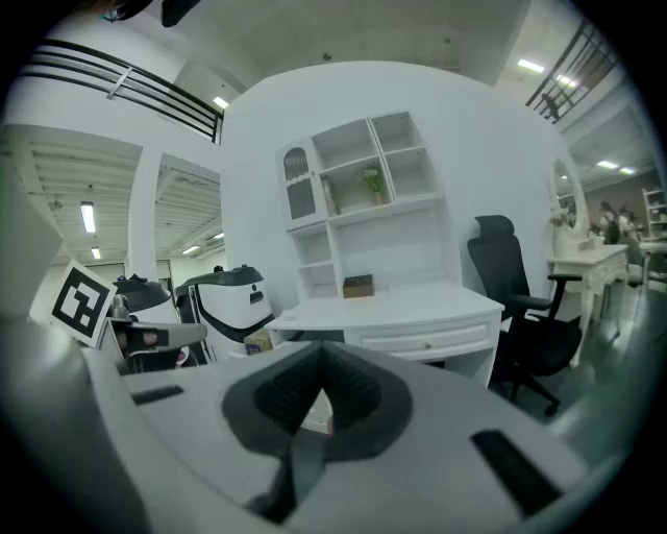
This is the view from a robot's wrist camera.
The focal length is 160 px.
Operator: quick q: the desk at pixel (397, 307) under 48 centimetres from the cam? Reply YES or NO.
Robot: NO
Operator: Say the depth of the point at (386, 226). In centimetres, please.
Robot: Looking through the camera, the point at (386, 226) is about 102.7 centimetres away.
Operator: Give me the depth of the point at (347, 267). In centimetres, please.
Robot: Along the camera's viewing axis, the point at (347, 267) is 113.7 centimetres out.
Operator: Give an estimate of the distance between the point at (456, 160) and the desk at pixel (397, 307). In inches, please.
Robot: The 3D distance between the point at (456, 160) and the desk at pixel (397, 307) comes to 43.4 inches.
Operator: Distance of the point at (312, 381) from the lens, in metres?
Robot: Along the camera's viewing axis, the point at (312, 381) is 0.093 metres out.
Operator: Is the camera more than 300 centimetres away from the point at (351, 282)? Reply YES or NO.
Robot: NO
